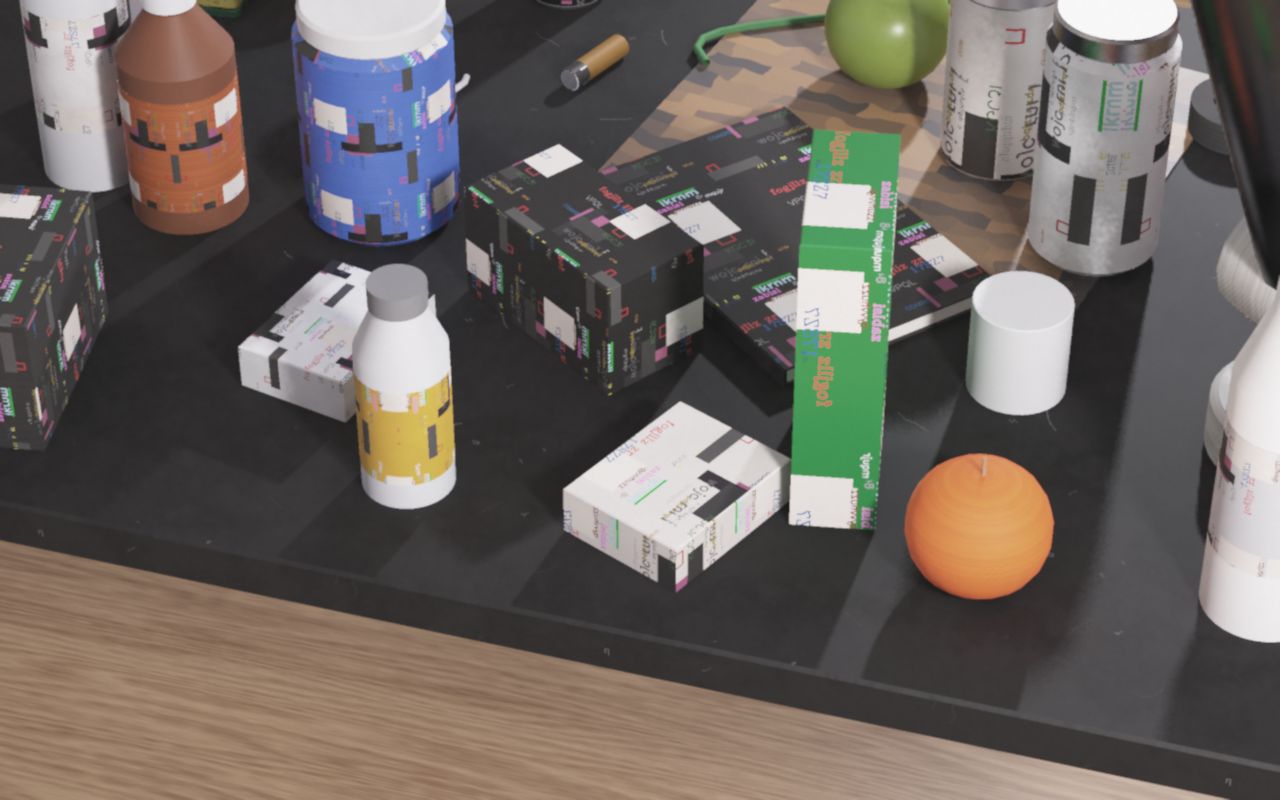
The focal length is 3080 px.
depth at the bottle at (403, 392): 1.50m.
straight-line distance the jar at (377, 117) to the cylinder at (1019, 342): 0.37m.
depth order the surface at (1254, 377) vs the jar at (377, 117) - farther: The jar at (377, 117).
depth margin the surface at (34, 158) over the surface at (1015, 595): 0.30m.
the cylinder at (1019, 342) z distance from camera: 1.58m.
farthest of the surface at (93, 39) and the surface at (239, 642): The surface at (239, 642).
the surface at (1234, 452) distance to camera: 1.42m.
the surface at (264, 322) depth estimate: 1.63m.
